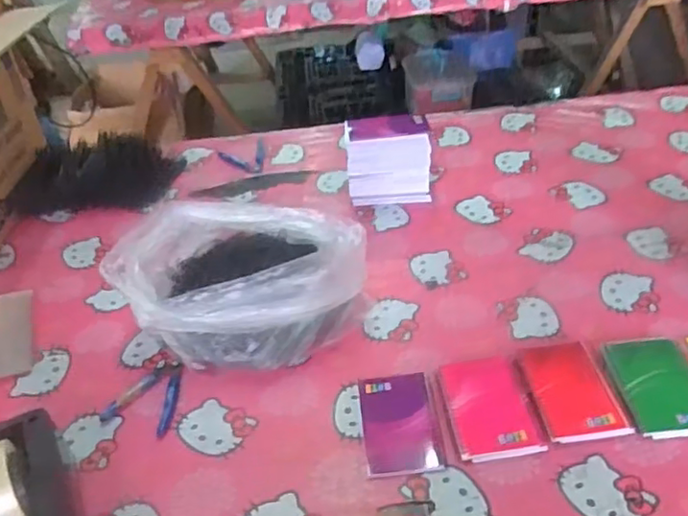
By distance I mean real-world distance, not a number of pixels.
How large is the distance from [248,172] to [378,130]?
28.4 centimetres

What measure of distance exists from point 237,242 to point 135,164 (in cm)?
45.9

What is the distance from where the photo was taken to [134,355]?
0.865m

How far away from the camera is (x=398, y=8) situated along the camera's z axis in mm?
2229

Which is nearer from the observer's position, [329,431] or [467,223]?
[329,431]

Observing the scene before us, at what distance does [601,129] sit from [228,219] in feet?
2.513

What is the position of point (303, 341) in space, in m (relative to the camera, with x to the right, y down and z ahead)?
(-0.051, 0.107, 0.819)

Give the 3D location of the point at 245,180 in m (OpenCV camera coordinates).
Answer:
(-0.185, -0.144, 1.204)

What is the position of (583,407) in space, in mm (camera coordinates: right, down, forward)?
(268, 166, 713)

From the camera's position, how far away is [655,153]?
116.9 centimetres

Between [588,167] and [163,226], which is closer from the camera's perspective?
[163,226]

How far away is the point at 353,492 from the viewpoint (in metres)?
0.667

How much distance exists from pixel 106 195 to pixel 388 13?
1.414 m

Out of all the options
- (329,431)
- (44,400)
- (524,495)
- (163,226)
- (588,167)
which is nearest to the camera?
(524,495)

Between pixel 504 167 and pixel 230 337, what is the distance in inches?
24.41

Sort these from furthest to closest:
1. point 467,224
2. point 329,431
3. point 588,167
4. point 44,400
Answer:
point 588,167 → point 467,224 → point 44,400 → point 329,431

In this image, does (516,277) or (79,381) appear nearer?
(79,381)

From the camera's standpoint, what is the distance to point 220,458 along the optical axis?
0.715 meters

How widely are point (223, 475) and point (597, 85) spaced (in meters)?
2.442

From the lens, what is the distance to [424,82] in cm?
255.8

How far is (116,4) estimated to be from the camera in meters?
2.367

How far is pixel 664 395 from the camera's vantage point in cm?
71.3

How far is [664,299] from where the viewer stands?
0.863m
